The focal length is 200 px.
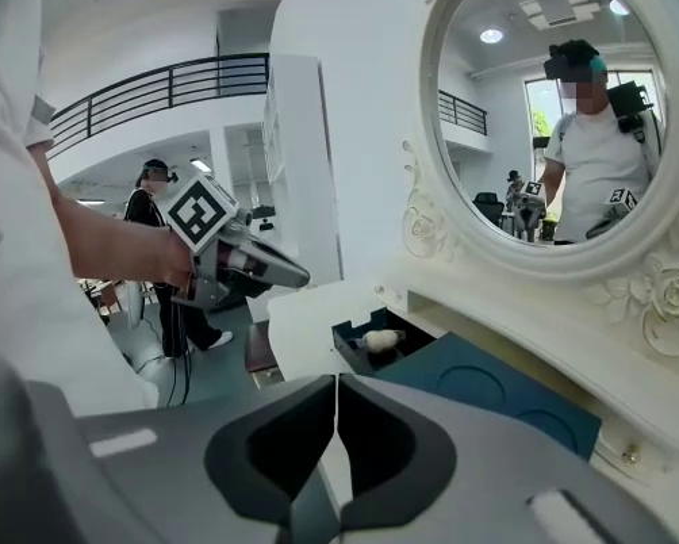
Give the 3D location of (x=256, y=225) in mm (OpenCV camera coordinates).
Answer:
(-956, -542, 2240)

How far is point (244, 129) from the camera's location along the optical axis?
2605 mm

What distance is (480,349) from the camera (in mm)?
249

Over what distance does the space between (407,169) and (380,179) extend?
166 millimetres

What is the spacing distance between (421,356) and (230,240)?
0.289m

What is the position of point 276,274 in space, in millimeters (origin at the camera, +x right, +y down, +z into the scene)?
(-79, 2, 252)

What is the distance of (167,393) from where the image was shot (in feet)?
3.518

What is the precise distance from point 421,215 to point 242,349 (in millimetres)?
1638

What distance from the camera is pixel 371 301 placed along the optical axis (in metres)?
0.571

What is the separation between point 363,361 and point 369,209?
2.079ft

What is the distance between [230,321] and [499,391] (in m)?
2.238

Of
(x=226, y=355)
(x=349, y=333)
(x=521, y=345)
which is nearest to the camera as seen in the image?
(x=521, y=345)

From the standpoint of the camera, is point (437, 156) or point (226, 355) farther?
point (226, 355)

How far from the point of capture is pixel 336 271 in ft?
4.221

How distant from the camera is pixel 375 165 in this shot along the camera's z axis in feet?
2.195

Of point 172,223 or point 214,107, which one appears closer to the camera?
point 172,223

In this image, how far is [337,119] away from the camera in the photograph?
2.878 feet

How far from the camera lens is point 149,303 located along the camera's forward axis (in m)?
2.525

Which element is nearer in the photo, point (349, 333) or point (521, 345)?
point (521, 345)

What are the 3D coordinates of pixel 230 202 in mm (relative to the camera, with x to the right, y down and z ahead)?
(-126, -82, 216)

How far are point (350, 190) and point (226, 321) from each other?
1.848 meters

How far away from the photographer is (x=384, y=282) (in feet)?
1.716

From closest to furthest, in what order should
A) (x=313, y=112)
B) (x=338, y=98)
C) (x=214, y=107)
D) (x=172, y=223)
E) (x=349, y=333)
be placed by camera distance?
(x=172, y=223), (x=349, y=333), (x=338, y=98), (x=313, y=112), (x=214, y=107)
